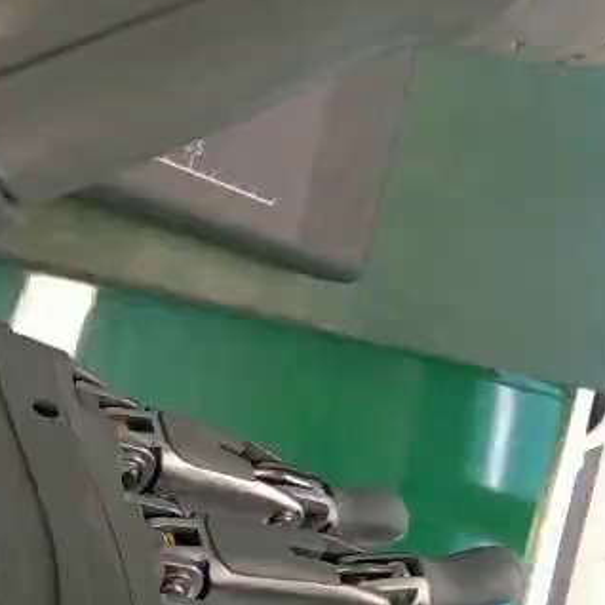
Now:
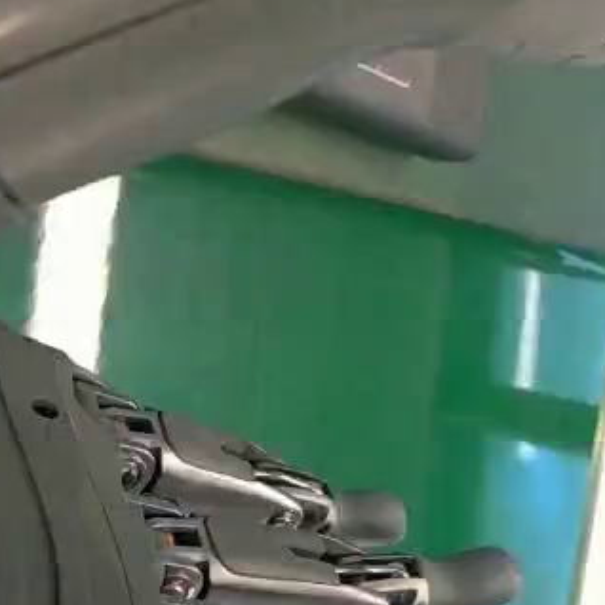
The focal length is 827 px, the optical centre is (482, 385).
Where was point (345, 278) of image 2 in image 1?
[224, 394]
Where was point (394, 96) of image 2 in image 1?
[261, 215]
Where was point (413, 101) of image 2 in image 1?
[283, 223]
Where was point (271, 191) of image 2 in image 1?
[135, 300]
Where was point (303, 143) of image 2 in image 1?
[161, 257]
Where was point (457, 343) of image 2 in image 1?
[360, 463]
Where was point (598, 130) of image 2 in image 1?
[528, 252]
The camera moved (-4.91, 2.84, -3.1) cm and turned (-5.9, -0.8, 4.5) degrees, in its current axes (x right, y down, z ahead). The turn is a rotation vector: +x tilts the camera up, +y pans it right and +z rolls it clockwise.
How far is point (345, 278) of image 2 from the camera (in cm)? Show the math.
Same point in image 1: (224, 394)
Lens distortion: small
Without the rotation = (224, 394) rotated by (5.9, 0.8, -4.5) degrees = (234, 329)
Disparity in x = 234 - 345 = -111 px
Pixels from centre = 234 - 482 = -248 px
Depth = (focal length * move right - pixels from centre * move ahead) / disparity = (827 * (-4.91) - (-248) * (-3.1)) / (-111) = (-4060.57 - 768.8) / (-111) = -4829.37 / (-111) = 43.5 cm
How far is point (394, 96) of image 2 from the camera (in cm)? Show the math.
Same point in image 1: (261, 215)
Lens distortion: small
Without the rotation = (261, 215) rotated by (5.9, 0.8, -4.5) degrees = (251, 143)
Disparity in x = 251 - 394 = -143 px
Pixels from centre = 251 - 482 = -231 px
Depth = (focal length * move right - pixels from centre * move ahead) / disparity = (827 * (-4.91) - (-231) * (-3.1)) / (-143) = (-4060.57 - 716.1) / (-143) = -4776.67 / (-143) = 33.4 cm
